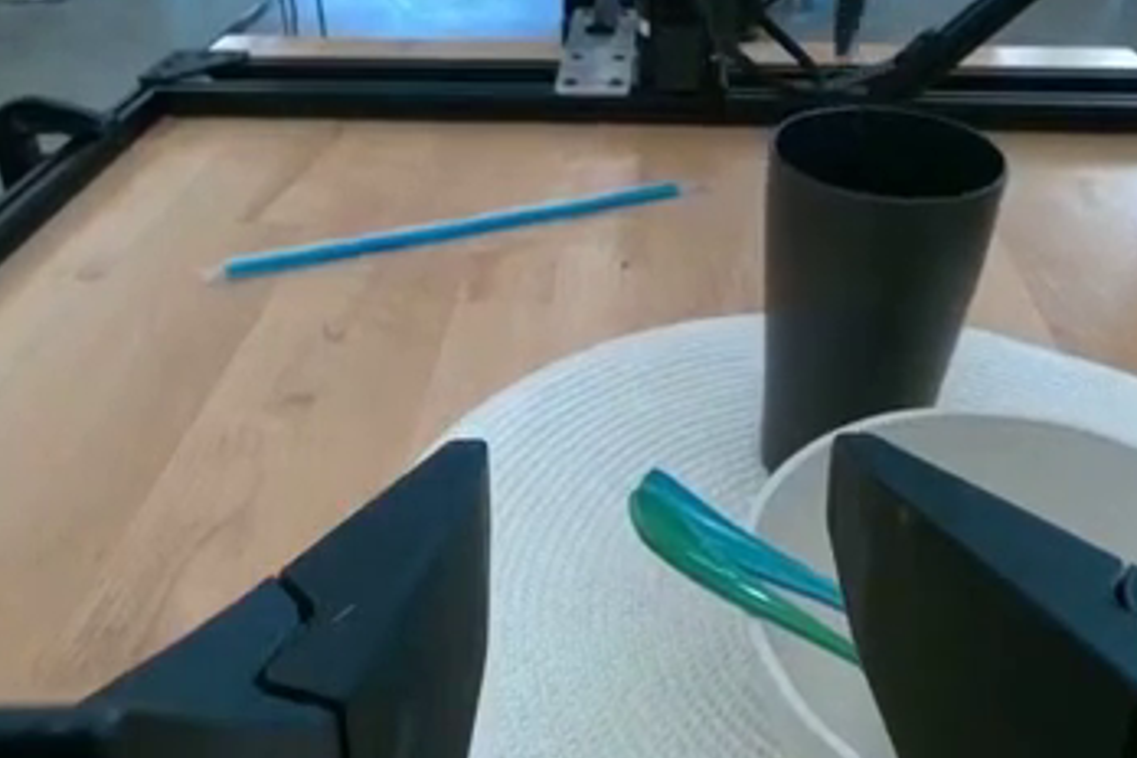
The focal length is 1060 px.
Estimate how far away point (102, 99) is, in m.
3.104
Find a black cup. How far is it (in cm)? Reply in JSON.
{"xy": [877, 305], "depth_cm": 33.5}
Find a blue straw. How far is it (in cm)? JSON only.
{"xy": [308, 256], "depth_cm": 56.2}
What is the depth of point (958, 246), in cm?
32.6
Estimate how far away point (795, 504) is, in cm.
31.4
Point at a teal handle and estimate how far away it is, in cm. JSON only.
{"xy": [671, 537], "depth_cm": 25.3}
